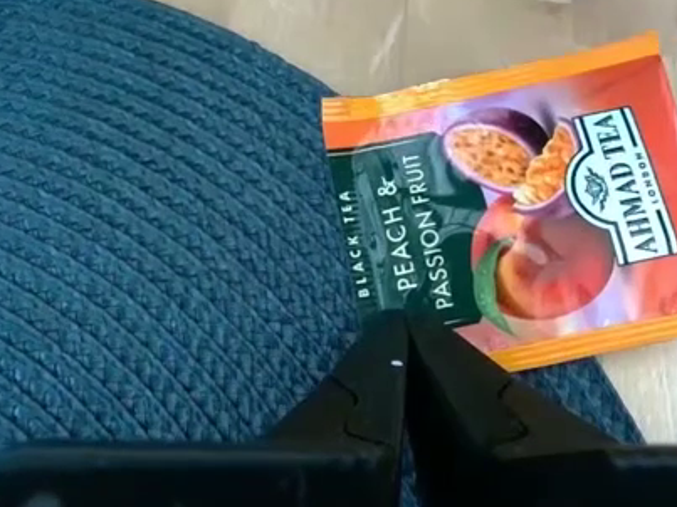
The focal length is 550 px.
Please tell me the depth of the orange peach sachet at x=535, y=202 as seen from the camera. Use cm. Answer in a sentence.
The orange peach sachet at x=535, y=202 sits 10.6 cm from the camera.
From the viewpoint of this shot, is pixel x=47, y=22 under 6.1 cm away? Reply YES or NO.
NO
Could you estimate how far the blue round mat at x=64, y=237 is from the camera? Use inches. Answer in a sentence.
The camera sees the blue round mat at x=64, y=237 at a depth of 4.0 in.
